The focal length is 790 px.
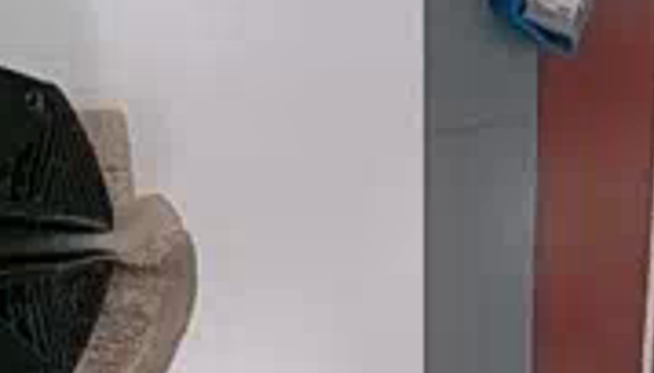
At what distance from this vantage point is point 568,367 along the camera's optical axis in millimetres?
2344

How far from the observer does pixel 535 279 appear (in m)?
2.128

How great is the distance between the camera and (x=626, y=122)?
8.111 feet

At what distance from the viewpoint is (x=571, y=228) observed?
2.259 metres

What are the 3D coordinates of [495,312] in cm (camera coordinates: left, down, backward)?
(-43.1, 32.3, -198.9)

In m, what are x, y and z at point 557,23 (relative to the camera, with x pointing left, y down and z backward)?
(-0.541, -0.380, -1.852)

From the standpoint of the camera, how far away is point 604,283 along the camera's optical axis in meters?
2.478

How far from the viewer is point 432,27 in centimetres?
168.3

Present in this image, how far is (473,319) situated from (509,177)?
14.56 inches

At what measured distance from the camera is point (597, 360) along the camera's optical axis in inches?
98.80

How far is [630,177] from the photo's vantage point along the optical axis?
2550mm

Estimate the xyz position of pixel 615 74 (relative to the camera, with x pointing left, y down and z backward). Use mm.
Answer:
(-877, -337, -2374)

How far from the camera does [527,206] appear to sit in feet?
6.769
